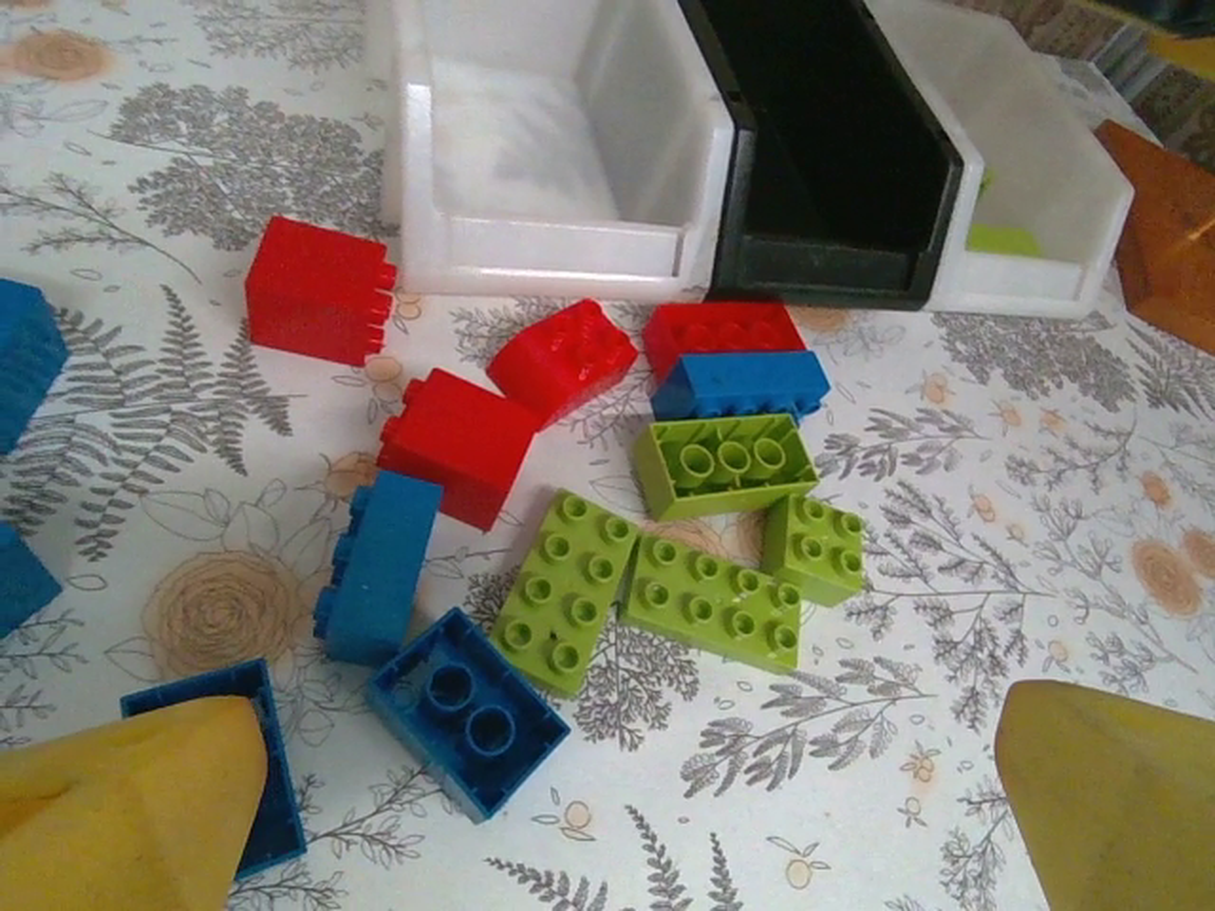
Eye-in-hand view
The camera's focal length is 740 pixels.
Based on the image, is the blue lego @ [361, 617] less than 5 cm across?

yes

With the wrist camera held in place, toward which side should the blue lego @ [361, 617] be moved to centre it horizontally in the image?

right

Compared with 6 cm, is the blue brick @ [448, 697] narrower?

yes

